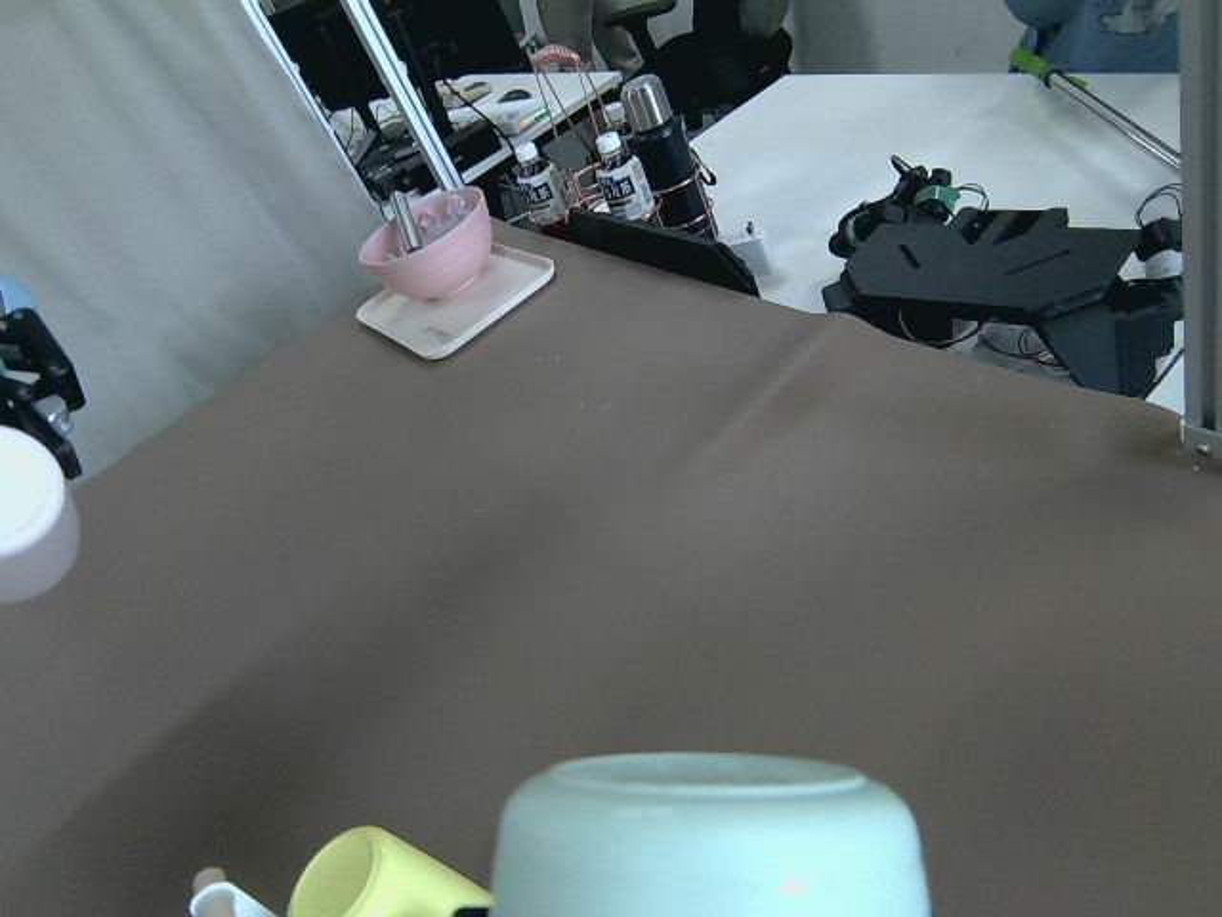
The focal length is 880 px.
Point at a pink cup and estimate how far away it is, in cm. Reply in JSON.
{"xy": [434, 272], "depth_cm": 119.7}
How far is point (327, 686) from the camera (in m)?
0.739
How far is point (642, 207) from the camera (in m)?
1.199
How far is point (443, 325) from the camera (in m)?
1.190
